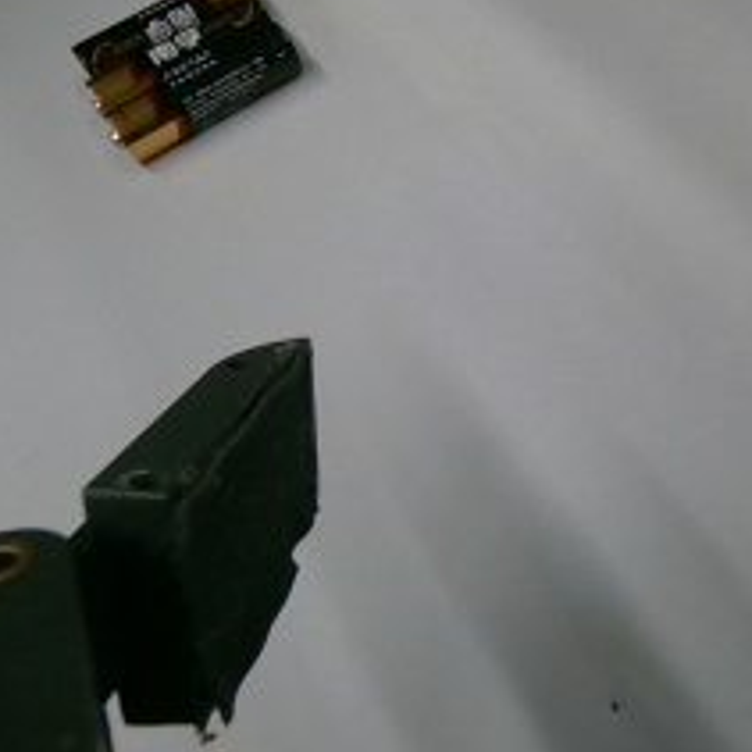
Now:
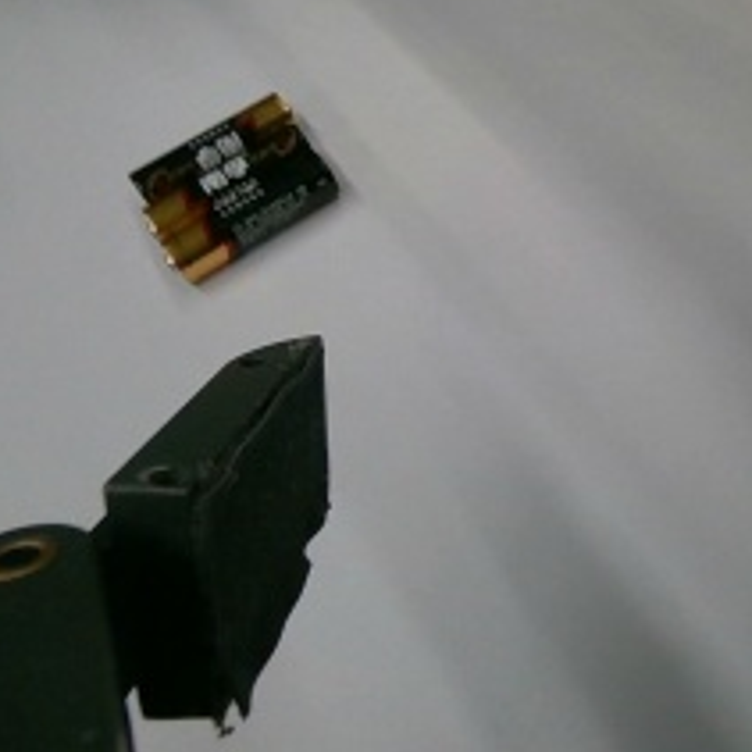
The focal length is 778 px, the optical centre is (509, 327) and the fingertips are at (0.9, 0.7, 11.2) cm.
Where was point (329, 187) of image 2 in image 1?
[290, 59]
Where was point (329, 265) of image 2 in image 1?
[289, 142]
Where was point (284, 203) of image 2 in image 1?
[239, 75]
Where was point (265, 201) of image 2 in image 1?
[219, 72]
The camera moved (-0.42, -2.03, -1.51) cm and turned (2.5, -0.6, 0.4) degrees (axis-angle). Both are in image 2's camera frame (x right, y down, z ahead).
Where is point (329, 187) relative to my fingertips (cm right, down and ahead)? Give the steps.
Same point in image 1: (290, 59)
Lens distortion: small
Corrected for the turn = (290, 59) rotated by (-2.5, 0.6, -0.4) degrees = (300, 99)
Shift in y = 99 - 187 = -88 px
Pixels from centre = 99 - 327 = -228 px
Depth = (focal length · move down - pixels from centre · move ahead) / shift = (778 · (-2.03) - (-228) · (-1.51)) / (-88) = (-1579.34 - 344.28) / (-88) = -1923.62 / (-88) = 21.9 cm
Right of the camera = (x - centre x) · depth / focal length = (329 - 509) · 21.9 / 778 = -5.1 cm
Down from the camera = (y - centre y) · depth / focal length = (187 - 327) · 21.9 / 778 = -3.9 cm
Offset = (right, down, depth) - fingertips = (-5.1, -3.9, 21.9) - (0.9, 0.7, 11.2) = (-6.0, -4.6, 10.7) cm
Between the fingers? no
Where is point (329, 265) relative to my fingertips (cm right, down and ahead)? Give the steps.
Same point in image 1: (289, 142)
Lens distortion: small
Corrected for the turn = (289, 142) rotated by (-2.5, 0.6, -0.4) degrees = (299, 179)
Shift in y = 179 - 265 = -86 px
Pixels from centre = 179 - 327 = -148 px
Depth = (focal length · move down - pixels from centre · move ahead) / shift = (778 · (-2.03) - (-148) · (-1.51)) / (-86) = (-1579.34 - 223.48) / (-86) = -1802.82 / (-86) = 21.0 cm
Right of the camera = (x - centre x) · depth / focal length = (329 - 509) · 21.0 / 778 = -4.9 cm
Down from the camera = (y - centre y) · depth / focal length = (265 - 327) · 21.0 / 778 = -1.7 cm
Offset = (right, down, depth) - fingertips = (-4.9, -1.7, 21.0) - (0.9, 0.7, 11.2) = (-5.8, -2.4, 9.8) cm
Between the fingers? no
